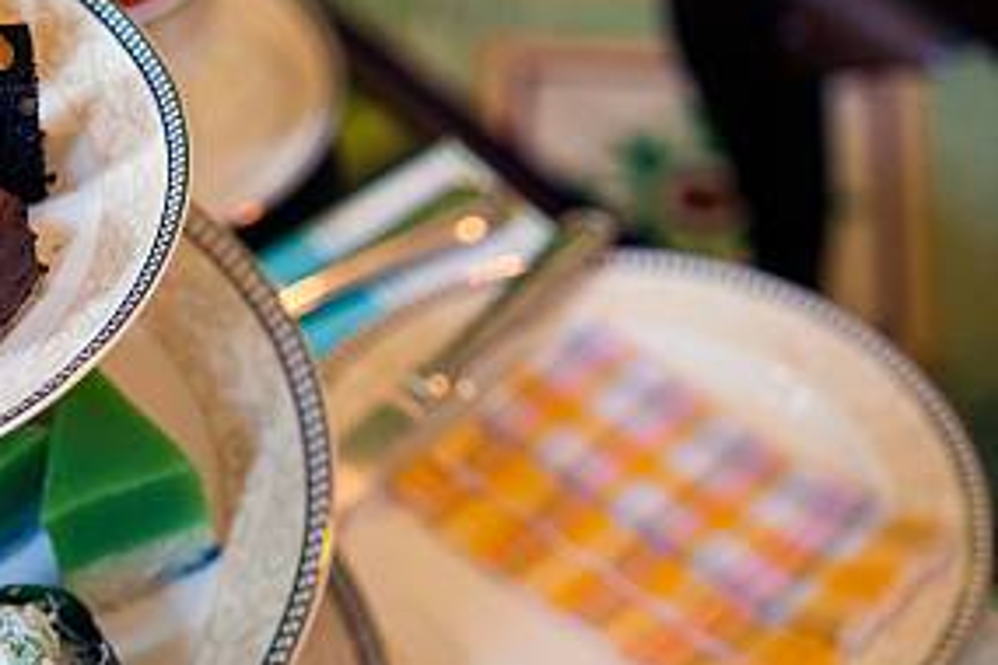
How far into the scene is the silver knife at (x=463, y=362), counting from the camera in centimeters?
112.6
In terms of distance from the camera, does the point at (x=943, y=656) exceed the point at (x=145, y=127)?
yes
Is the camera closer to the point at (x=232, y=281) than to the point at (x=600, y=281)?
yes
How far is it from the point at (x=145, y=127) over to the point at (x=232, y=281) in centimeters?
10.7
what is distance between the silver knife at (x=463, y=362) and the point at (x=943, y=656)
In centimeters, please.
16.9
